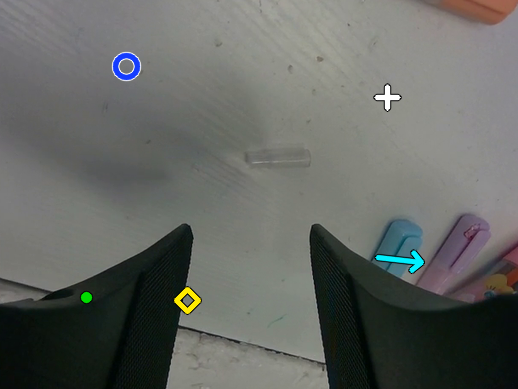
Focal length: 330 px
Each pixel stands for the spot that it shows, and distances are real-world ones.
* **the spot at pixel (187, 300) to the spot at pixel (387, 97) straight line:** 17.4 cm
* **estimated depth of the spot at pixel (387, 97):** 18.1 cm
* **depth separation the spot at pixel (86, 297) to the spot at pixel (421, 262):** 18.7 cm
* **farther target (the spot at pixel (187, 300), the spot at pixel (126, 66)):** the spot at pixel (187, 300)
